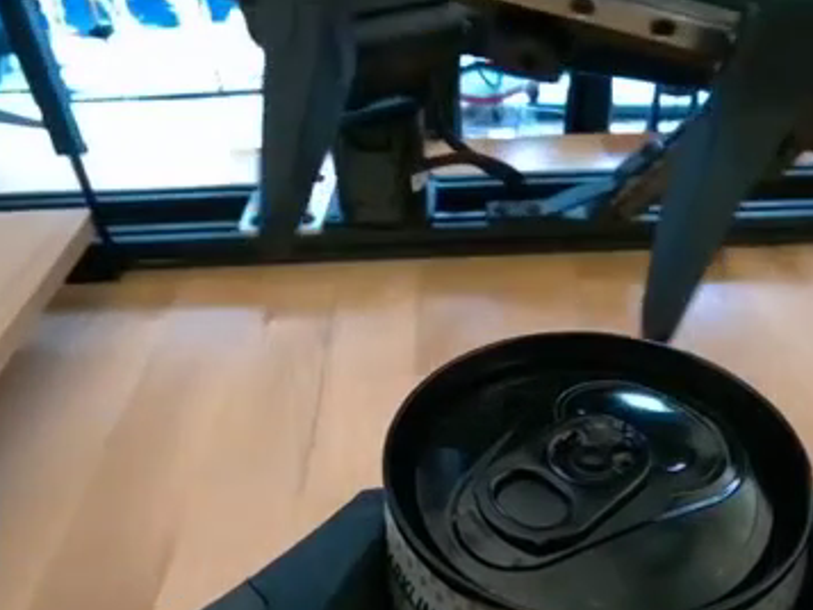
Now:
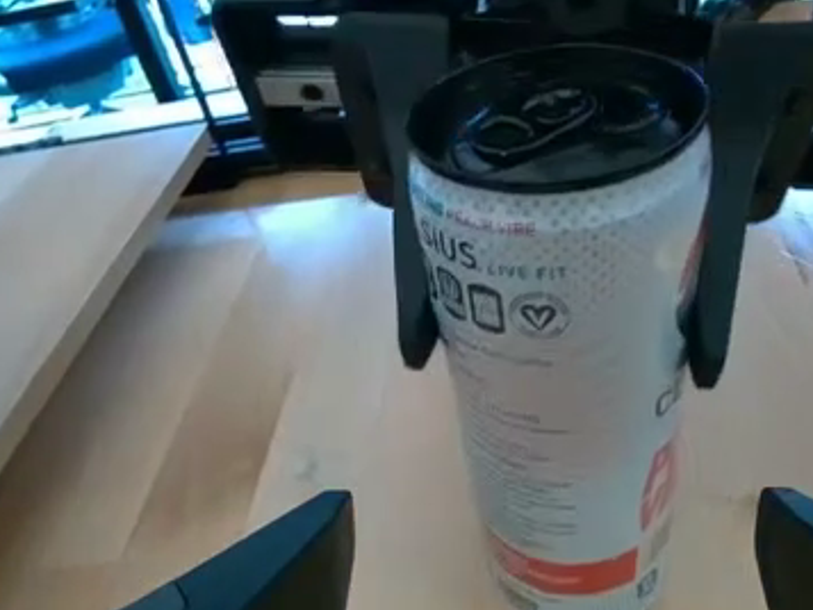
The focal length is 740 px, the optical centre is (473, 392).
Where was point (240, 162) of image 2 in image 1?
[130, 253]
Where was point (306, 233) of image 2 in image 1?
[204, 352]
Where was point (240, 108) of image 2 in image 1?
[132, 186]
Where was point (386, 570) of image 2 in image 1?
out of view
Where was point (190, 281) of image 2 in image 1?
[56, 403]
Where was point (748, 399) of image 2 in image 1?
out of view
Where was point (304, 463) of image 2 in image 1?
out of view
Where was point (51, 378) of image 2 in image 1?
out of view
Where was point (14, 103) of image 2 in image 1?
out of view
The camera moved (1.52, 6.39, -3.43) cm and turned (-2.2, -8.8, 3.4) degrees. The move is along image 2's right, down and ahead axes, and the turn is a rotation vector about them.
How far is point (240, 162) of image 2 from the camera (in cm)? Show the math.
Same point in image 1: (130, 253)
Lens distortion: small
With the camera's turn undone = (130, 253) rotated by (2.2, 8.8, -3.4) degrees = (250, 248)
Parallax in y = 248 - 162 = 86 px
Pixels from centre = 248 - 392 = -144 px
Depth = (focal length × move down - pixels from centre × move ahead) / parallax = (740 × 6.39 - (-144) × (-3.43)) / 86 = (4728.6 - 493.92) / 86 = 4234.68 / 86 = 49.2 cm
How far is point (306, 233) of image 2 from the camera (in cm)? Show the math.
Same point in image 1: (204, 352)
Lens distortion: small
With the camera's turn undone = (204, 352) rotated by (2.2, 8.8, -3.4) degrees = (324, 338)
Parallax in y = 338 - 233 = 105 px
Pixels from centre = 338 - 392 = -54 px
Depth = (focal length × move down - pixels from centre × move ahead) / parallax = (740 × 6.39 - (-54) × (-3.43)) / 105 = (4728.6 - 185.22) / 105 = 4543.38 / 105 = 43.3 cm
